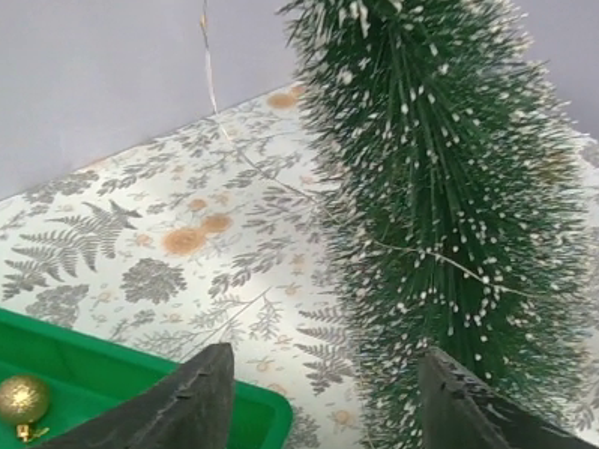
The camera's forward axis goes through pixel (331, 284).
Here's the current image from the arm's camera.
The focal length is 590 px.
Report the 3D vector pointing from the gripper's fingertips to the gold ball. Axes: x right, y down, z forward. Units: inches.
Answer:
[-8.7, 2.5, 10.7]
